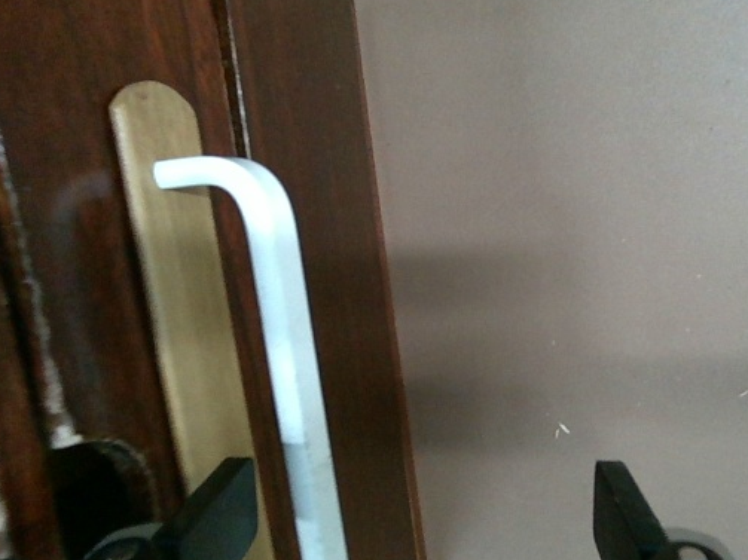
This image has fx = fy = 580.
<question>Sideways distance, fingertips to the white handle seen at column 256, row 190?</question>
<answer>40 millimeters left</answer>
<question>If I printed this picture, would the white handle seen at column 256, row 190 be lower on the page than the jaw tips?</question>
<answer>no</answer>
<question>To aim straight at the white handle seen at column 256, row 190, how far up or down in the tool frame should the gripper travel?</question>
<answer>85 millimeters up</answer>
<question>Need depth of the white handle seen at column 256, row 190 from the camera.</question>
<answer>142 millimeters</answer>
